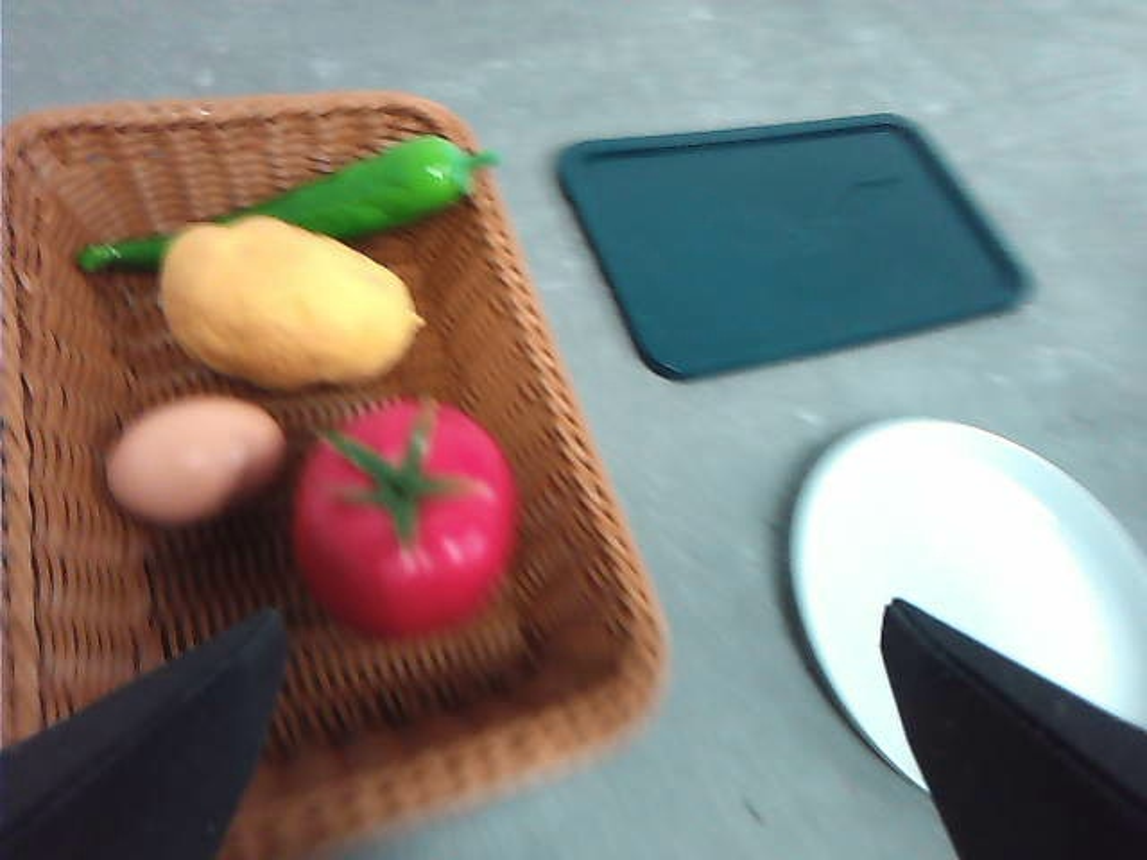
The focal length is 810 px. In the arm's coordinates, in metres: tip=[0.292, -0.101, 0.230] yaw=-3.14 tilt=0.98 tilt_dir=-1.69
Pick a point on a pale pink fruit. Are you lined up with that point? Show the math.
Pale pink fruit: pixel (196, 455)
Going straight down, the gripper lands at: (488, 846)
Error right in the image ≈ -0.115 m
Error up in the image ≈ 0.113 m
Image right, in the arm's axes = (cos(yaw), sin(yaw)) = (cos(-3.14), sin(-3.14)) = (-1.000, -0.002)
Image up, in the arm's axes = (-sin(yaw), cos(yaw)) = (0.002, -1.000)
Move = error right · image right + error up · image up = -0.115 · (-1.000, -0.002) + 0.113 · (0.002, -1.000) = (0.115, -0.113) m
New position = tip + move = (0.292, -0.101) + (0.115, -0.113) = (0.407, -0.214) m
Length of the move = √(0.115² + (-0.113)²) = 0.161 m
Lined up (within 0.02 m)? 0.161 ≥ 0.02, so no
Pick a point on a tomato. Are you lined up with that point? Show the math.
Tomato: pixel (407, 520)
Going straight down, the gripper lands at: (488, 846)
Error right in the image ≈ -0.038 m
Error up in the image ≈ 0.079 m
Image right, in the arm's axes = (cos(yaw), sin(yaw)) = (cos(-3.14), sin(-3.14)) = (-1.000, -0.002)
Image up, in the arm's axes = (-sin(yaw), cos(yaw)) = (0.002, -1.000)
Move = error right · image right + error up · image up = -0.038 · (-1.000, -0.002) + 0.079 · (0.002, -1.000) = (0.038, -0.079) m
New position = tip + move = (0.292, -0.101) + (0.038, -0.079) = (0.330, -0.180) m
Length of the move = √(0.038² + (-0.079)²) = 0.088 m
Lined up (within 0.02 m)? 0.088 ≥ 0.02, so no
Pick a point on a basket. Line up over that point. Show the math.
Basket: pixel (601, 593)
Going straight down, the gripper lands at: (488, 846)
Error right in the image ≈ 0.031 m
Error up in the image ≈ 0.073 m
Image right, in the arm's axes = (cos(yaw), sin(yaw)) = (cos(-3.14), sin(-3.14)) = (-1.000, -0.002)
Image up, in the arm's axes = (-sin(yaw), cos(yaw)) = (0.002, -1.000)
Move = error right · image right + error up · image up = 0.031 · (-1.000, -0.002) + 0.073 · (0.002, -1.000) = (-0.031, -0.073) m
New position = tip + move = (0.292, -0.101) + (-0.031, -0.073) = (0.261, -0.174) m
Length of the move = √((-0.031)² + (-0.073)²) = 0.079 m
Lined up to begin with (within 0.02 m)? 0.079 ≥ 0.02, so no
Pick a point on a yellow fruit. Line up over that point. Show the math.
Yellow fruit: pixel (287, 305)
Going straight down, the gripper lands at: (488, 846)
Error right in the image ≈ -0.093 m
Error up in the image ≈ 0.168 m
Image right, in the arm's axes = (cos(yaw), sin(yaw)) = (cos(-3.14), sin(-3.14)) = (-1.000, -0.002)
Image up, in the arm's axes = (-sin(yaw), cos(yaw)) = (0.002, -1.000)
Move = error right · image right + error up · image up = -0.093 · (-1.000, -0.002) + 0.168 · (0.002, -1.000) = (0.093, -0.168) m
New position = tip + move = (0.292, -0.101) + (0.093, -0.168) = (0.385, -0.269) m
Length of the move = √(0.093² + (-0.168)²) = 0.192 m
Lined up to begin with (within 0.02 m)? 0.192 ≥ 0.02, so no
